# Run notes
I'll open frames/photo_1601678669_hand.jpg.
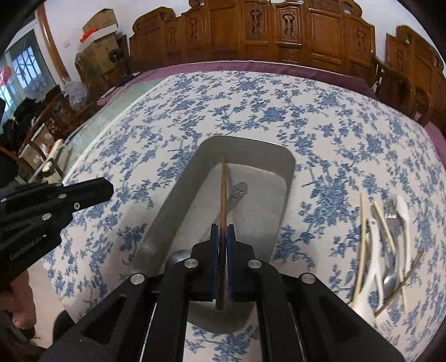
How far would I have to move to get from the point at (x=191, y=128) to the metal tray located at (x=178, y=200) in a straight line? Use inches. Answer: 7.6
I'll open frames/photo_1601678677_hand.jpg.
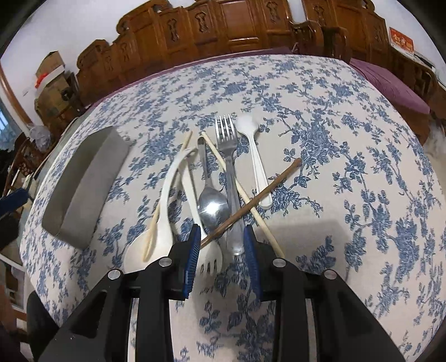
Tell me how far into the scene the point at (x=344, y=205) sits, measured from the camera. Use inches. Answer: 5.4
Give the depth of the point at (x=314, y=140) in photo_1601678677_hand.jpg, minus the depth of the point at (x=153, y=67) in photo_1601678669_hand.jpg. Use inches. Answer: -41.0
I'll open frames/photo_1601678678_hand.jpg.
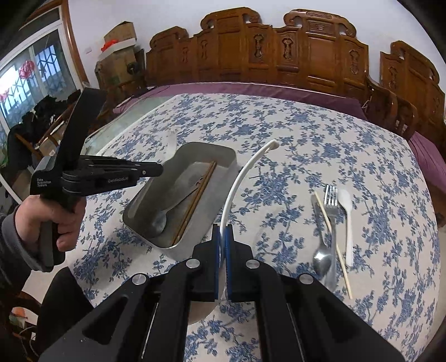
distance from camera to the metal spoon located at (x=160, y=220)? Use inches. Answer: 11.0
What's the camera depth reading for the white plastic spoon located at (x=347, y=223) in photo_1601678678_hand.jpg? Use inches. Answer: 8.7
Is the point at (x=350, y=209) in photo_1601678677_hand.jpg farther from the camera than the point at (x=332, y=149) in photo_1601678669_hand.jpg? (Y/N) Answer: N.
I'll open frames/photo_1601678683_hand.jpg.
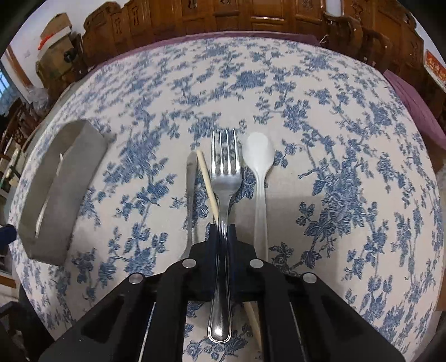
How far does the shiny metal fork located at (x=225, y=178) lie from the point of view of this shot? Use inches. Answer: 5.9
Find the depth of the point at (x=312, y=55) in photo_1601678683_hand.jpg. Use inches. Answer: 10.5
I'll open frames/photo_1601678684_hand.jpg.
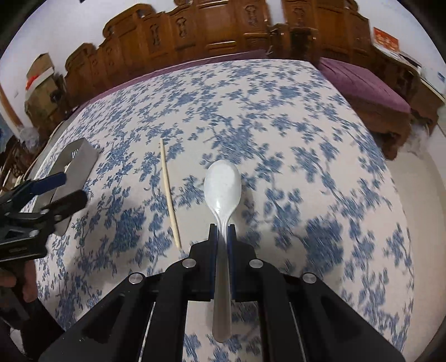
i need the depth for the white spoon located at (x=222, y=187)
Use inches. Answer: 5.4
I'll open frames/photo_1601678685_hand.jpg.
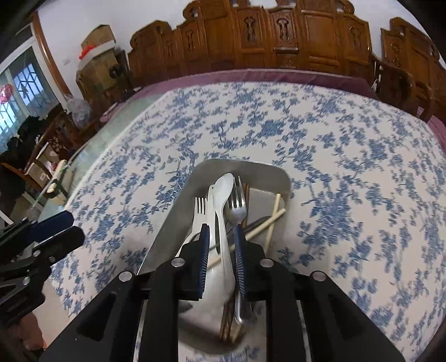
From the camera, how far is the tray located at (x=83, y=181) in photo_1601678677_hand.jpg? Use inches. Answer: 7.1
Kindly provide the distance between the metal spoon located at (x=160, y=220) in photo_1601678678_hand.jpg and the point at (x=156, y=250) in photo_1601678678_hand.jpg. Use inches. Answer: 2.1
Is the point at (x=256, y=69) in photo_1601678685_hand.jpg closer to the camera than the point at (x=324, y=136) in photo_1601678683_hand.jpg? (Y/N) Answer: N.
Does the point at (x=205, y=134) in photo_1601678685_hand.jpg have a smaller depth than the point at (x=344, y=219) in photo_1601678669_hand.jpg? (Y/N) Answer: N.
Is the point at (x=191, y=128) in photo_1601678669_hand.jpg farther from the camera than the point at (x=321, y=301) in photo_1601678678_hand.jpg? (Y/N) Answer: Y.
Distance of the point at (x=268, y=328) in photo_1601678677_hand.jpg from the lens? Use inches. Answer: 3.9
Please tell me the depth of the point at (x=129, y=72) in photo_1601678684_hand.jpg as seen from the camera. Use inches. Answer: 40.4
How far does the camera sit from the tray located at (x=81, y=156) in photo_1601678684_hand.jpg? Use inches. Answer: 10.0
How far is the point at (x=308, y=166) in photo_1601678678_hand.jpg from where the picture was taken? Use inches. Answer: 12.7
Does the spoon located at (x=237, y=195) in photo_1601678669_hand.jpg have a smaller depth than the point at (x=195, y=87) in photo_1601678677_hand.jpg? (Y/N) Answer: Y.
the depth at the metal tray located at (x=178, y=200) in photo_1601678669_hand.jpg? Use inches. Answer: 7.9
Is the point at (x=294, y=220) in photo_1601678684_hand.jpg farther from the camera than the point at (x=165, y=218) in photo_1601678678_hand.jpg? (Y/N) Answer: N.
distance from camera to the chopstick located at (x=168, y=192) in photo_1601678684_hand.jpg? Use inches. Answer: 8.3
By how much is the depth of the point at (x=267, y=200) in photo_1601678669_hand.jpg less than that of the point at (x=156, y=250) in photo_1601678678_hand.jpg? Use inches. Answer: 1.4
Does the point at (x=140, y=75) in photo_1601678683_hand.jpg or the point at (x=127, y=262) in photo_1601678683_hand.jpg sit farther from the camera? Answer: point at (x=140, y=75) in photo_1601678683_hand.jpg
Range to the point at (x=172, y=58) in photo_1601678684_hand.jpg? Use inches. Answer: 37.3
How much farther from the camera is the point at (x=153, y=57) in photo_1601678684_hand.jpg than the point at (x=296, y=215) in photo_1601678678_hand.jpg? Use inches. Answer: 27.1
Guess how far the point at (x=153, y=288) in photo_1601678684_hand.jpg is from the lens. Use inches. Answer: 2.4
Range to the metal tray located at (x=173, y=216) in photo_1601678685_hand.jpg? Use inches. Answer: 7.6
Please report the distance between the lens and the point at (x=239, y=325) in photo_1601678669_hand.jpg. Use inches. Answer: 5.5
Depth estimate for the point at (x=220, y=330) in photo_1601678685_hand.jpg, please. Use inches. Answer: 5.5
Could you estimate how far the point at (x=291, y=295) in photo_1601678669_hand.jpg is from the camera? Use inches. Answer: 2.6
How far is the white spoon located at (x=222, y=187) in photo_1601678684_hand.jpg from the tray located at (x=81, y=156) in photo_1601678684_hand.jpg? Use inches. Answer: 12.3
